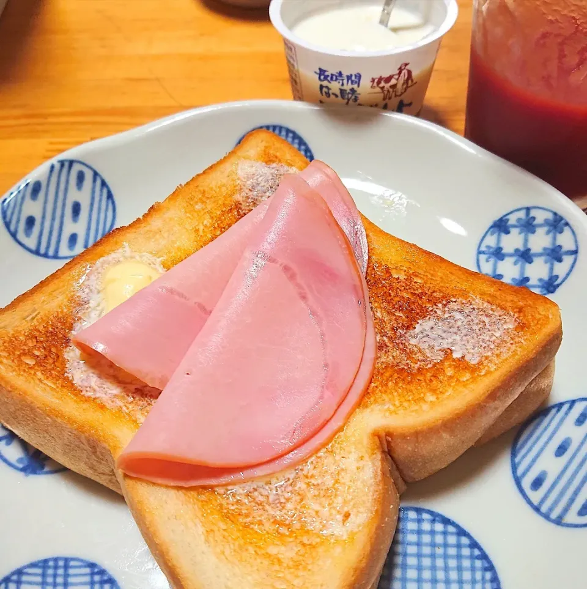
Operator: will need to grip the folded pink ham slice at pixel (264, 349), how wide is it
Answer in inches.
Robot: Approx. 1.9 in
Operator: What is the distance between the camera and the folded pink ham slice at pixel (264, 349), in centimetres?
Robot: Approx. 24.7 cm
